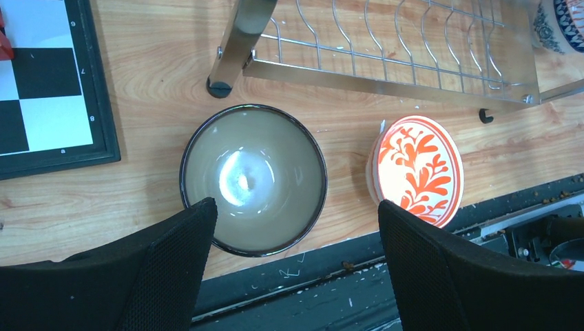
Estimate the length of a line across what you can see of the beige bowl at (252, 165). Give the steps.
Actual size ≈ 11.0 cm
Opposite edges: (209, 119), (300, 238)
Apparent size = √((300 − 209)² + (238 − 119)²) = 150 px
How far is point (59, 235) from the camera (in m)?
0.21
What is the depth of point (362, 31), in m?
0.35
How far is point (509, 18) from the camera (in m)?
0.40
